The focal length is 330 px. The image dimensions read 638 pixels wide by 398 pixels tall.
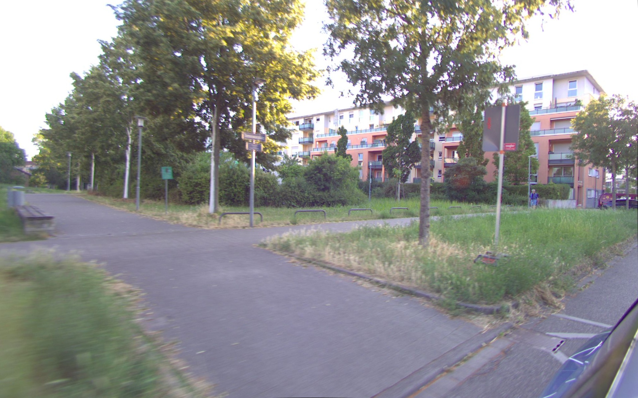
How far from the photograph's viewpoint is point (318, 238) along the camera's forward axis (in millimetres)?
7816

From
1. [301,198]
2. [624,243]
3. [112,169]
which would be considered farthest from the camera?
[112,169]

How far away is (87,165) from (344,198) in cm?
2560

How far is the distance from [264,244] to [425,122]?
440 cm

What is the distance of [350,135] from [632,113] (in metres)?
41.7

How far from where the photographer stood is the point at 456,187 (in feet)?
110

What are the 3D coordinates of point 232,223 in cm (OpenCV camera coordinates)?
(-262, 85, 1050)

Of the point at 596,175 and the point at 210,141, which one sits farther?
the point at 596,175

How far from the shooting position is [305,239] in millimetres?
7354

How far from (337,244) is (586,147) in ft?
91.6

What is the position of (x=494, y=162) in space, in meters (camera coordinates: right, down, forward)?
(24.37, -4.33, 44.80)

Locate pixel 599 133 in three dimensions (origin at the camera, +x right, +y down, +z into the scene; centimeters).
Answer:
(1952, -409, 2257)

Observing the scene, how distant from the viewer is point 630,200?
2853 centimetres

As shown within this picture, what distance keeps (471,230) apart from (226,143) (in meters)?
9.98

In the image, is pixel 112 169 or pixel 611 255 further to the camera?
pixel 112 169

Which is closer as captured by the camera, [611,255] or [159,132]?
[611,255]

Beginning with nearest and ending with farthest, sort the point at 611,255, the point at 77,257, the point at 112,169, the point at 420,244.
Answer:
the point at 77,257
the point at 420,244
the point at 611,255
the point at 112,169

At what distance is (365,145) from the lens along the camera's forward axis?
57.9 metres

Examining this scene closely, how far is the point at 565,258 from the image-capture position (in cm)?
614

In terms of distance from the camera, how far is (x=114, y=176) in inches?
1159

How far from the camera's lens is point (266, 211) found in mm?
16312

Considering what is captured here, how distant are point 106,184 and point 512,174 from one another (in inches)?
1618

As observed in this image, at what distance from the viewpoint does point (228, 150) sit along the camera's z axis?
14461 mm
